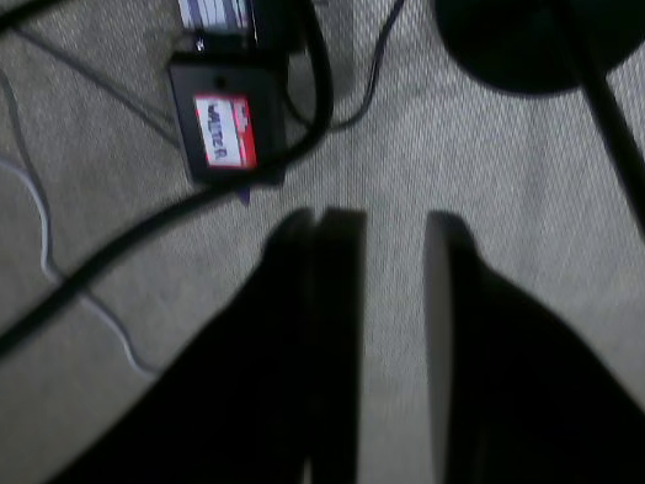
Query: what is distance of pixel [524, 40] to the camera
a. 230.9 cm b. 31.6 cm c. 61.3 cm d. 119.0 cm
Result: c
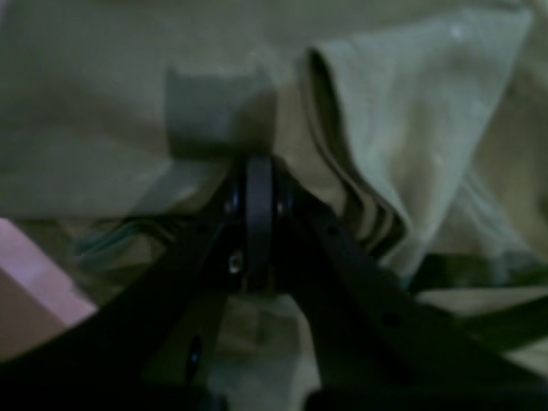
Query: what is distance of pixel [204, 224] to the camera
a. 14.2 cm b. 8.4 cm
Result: b
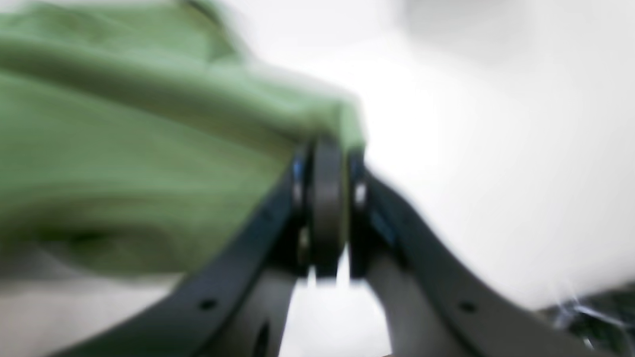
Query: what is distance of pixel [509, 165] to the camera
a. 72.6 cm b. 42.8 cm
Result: b
